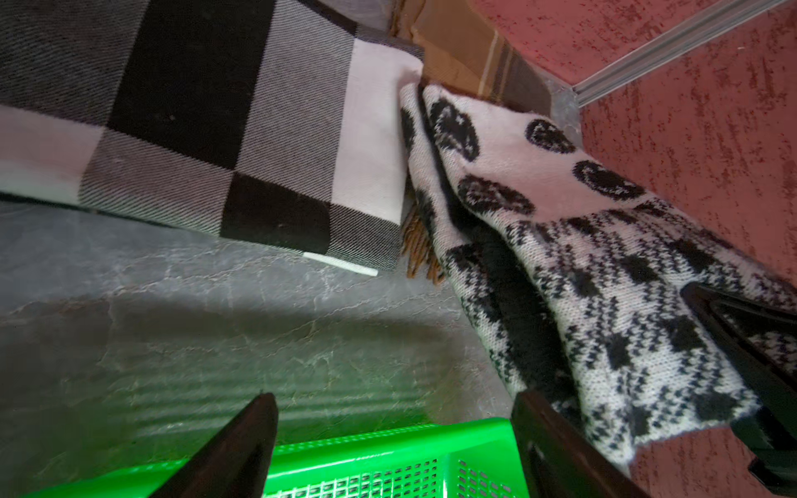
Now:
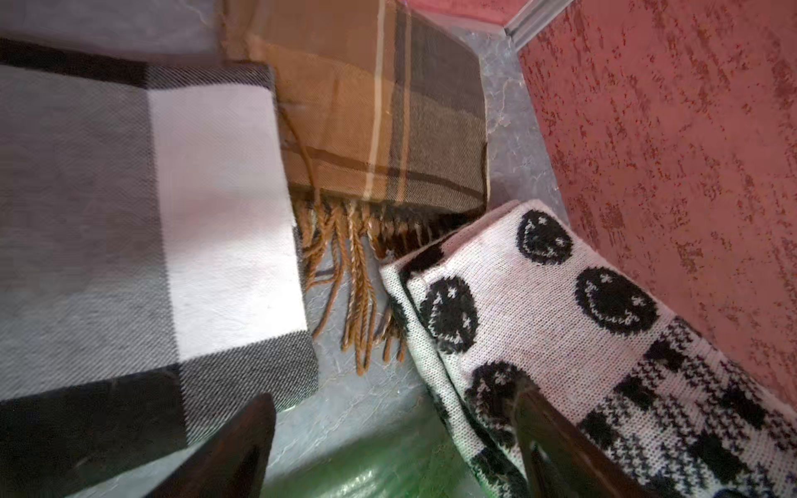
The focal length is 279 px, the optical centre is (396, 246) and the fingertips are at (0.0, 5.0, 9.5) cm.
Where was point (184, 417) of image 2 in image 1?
[330, 233]
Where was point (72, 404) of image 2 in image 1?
[278, 194]
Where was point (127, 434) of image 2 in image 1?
[303, 224]
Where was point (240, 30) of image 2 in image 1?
[410, 22]
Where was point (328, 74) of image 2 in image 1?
[453, 68]
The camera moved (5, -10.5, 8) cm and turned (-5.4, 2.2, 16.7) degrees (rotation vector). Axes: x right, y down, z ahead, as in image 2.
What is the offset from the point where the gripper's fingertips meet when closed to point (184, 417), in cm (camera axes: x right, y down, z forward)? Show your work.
Same point in image 1: (330, 233)
Lens distortion: small
With the camera's turn undone = (330, 233) rotated by (5.4, -2.2, -16.7) degrees = (314, 228)
Disparity in y = 228 − 417 = -189 px
Pixels from centre = 228 − 246 = -18 px
Depth = (focal length × move down − pixels from centre × move ahead) / disparity = (279 × (-10.5) − (-18) × 8) / (-189) = (-2929.5 − (-144)) / (-189) = -2785.5 / (-189) = 14.7 cm
Right of the camera ≈ -11.1 cm
Down from the camera ≈ 8.4 cm
From the fingertips = (right, down, depth) − fingertips = (-11.1, 8.4, 14.7) − (0.0, 5.0, 9.5) = (-11.1, 3.4, 5.2) cm
Would the fingertips close on that exact spot? no
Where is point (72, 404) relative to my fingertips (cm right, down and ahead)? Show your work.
Same point in image 1: (278, 194)
Lens distortion: small
With the camera's turn undone = (278, 194) rotated by (5.4, -2.2, -16.7) degrees = (249, 205)
Disparity in y = 205 − 404 = -199 px
Pixels from centre = 205 − 246 = -41 px
Depth = (focal length × move down − pixels from centre × move ahead) / disparity = (279 × (-10.5) − (-41) × 8) / (-199) = (-2929.5 − (-328)) / (-199) = -2601.5 / (-199) = 13.1 cm
Right of the camera ≈ -15.3 cm
Down from the camera ≈ 7.0 cm
From the fingertips = (right, down, depth) − fingertips = (-15.3, 7.0, 13.1) − (0.0, 5.0, 9.5) = (-15.3, 2.0, 3.6) cm
Would the fingertips close on that exact spot? no
